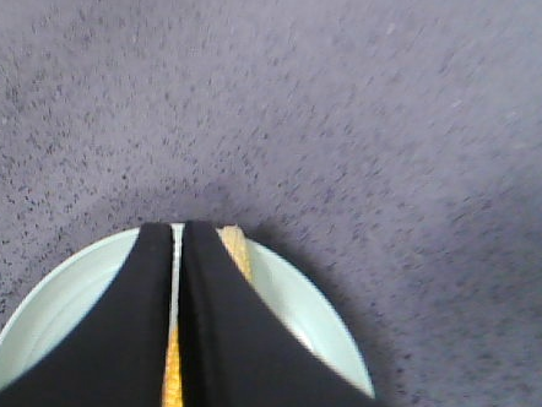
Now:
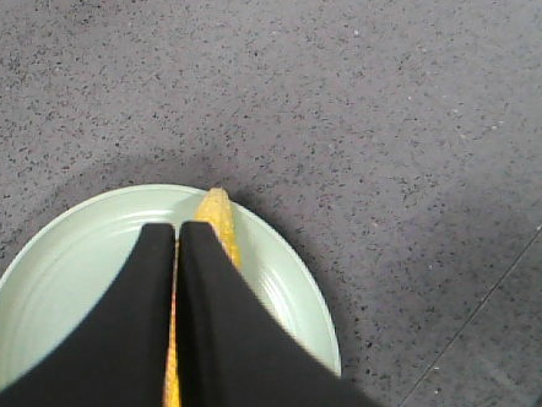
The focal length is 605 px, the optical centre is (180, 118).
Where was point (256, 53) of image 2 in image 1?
[276, 61]
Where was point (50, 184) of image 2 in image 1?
[53, 226]
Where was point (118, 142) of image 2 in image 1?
[125, 174]
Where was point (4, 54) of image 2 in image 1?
[0, 82]
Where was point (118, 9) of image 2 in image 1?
[122, 22]
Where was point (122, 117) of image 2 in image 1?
[128, 145]
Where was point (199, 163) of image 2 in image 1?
[215, 194]
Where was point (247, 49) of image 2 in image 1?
[265, 58]
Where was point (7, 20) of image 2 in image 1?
[3, 43]
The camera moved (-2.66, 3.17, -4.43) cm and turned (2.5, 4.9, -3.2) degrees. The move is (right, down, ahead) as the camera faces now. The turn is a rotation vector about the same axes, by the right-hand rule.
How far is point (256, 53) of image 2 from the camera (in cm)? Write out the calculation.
In image 1: (276, 61)
Lens distortion: small
Corrected for the turn = (276, 61) rotated by (-2.5, -4.9, 3.2) degrees = (226, 92)
Parallax in y = 92 - 53 = 39 px
Pixels from centre = 92 - 118 = -26 px
Depth = (focal length * move down - pixels from centre * move ahead) / parallax = (605 * 3.17 - (-26) * (-4.43)) / 39 = (1917.85 - 115.18) / 39 = 1802.67 / 39 = 46.2 cm
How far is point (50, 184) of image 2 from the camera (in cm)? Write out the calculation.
In image 1: (53, 226)
Lens distortion: small
Corrected for the turn = (53, 226) rotated by (-2.5, -4.9, 3.2) degrees = (-10, 247)
Parallax in y = 247 - 184 = 63 px
Pixels from centre = 247 - 118 = 129 px
Depth = (focal length * move down - pixels from centre * move ahead) / parallax = (605 * 3.17 - 129 * (-4.43)) / 63 = (1917.85 - (-571.47)) / 63 = 2489.32 / 63 = 39.5 cm
